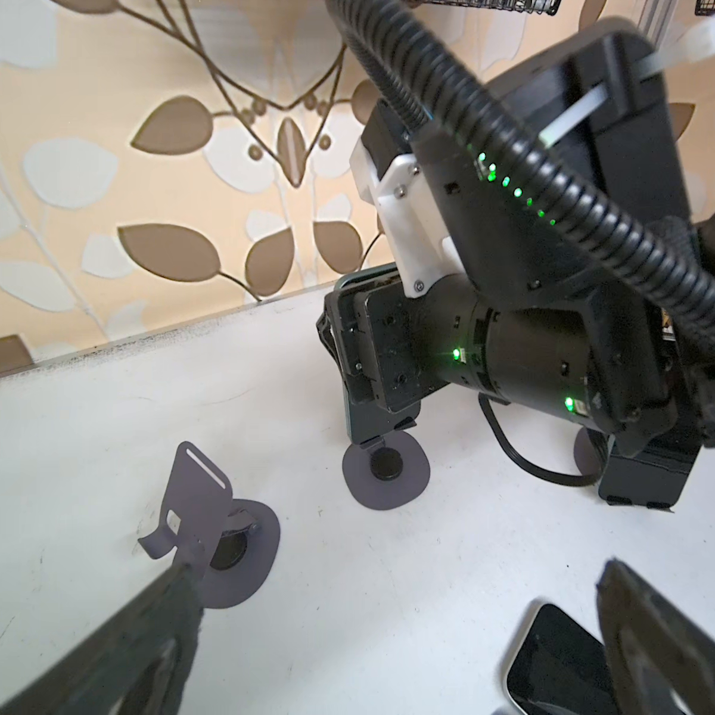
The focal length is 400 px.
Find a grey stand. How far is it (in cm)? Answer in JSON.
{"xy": [210, 527], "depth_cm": 26.7}
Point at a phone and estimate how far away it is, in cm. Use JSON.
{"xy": [555, 678], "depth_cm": 27.7}
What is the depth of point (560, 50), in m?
0.105
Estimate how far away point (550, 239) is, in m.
0.119
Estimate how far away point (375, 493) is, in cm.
37.4
